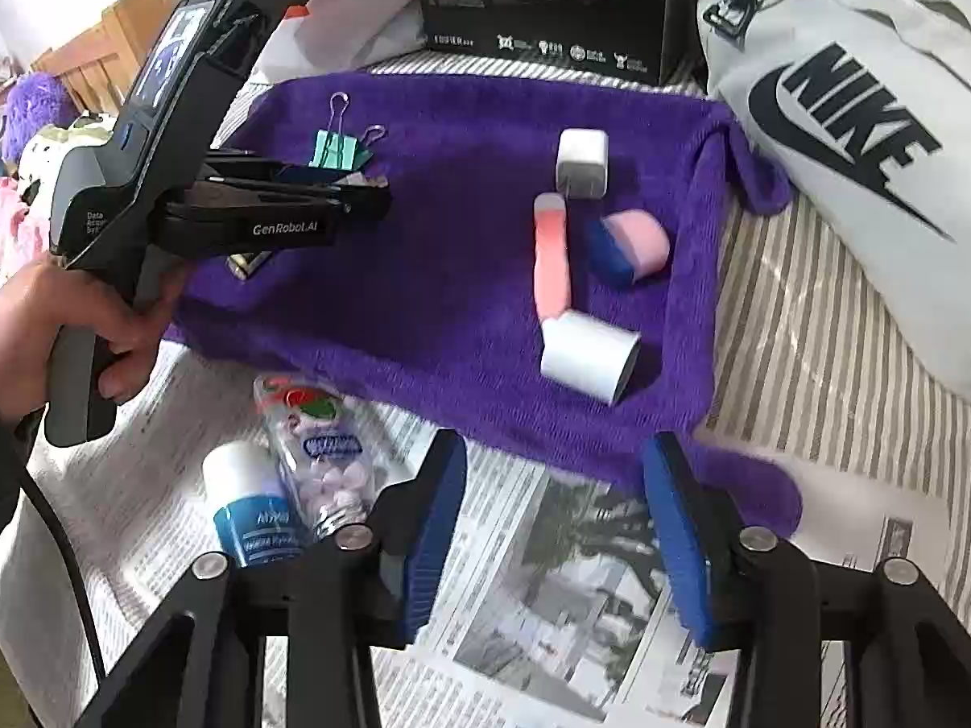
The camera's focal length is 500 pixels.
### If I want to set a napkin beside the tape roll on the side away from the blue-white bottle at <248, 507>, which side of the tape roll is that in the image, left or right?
Right.

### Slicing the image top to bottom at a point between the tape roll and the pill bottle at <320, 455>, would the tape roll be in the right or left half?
Right.

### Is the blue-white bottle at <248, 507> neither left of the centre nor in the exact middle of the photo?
No.

